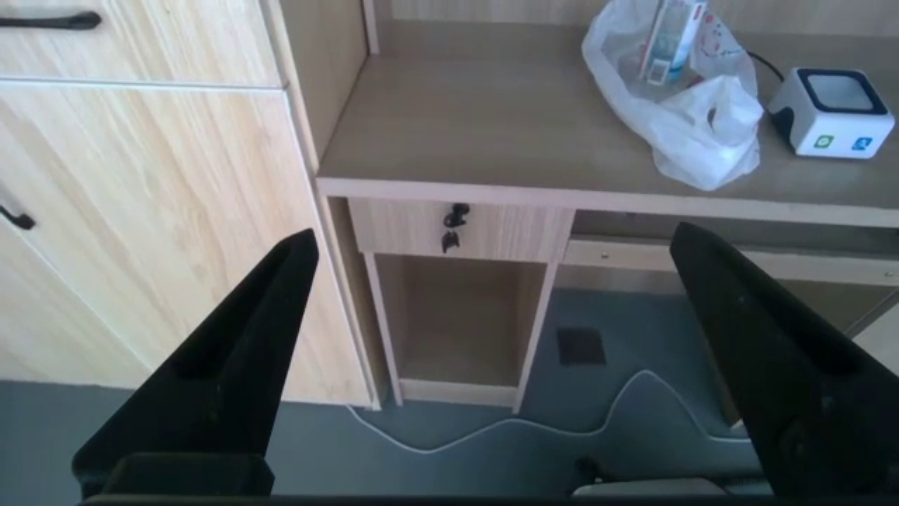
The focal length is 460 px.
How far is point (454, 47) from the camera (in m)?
0.769
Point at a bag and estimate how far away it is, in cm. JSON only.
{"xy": [694, 121], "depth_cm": 51.0}
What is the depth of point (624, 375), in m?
1.124
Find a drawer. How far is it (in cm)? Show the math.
Position in the image: (507, 232)
Opposite edges: (354, 225), (568, 235)
Size in pixels = √((568 − 354)² + (235 − 225)²) = 214 px
True size ≈ 28.6 cm
Depth = focal length × true size / size in pixels = 460 × 28.6 / 214 = 61.5 cm
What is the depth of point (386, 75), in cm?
71.0
